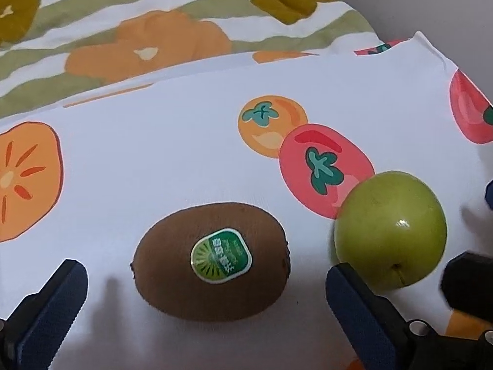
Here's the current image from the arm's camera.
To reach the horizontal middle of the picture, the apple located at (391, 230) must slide left.
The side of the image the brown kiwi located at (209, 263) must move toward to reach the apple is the right.
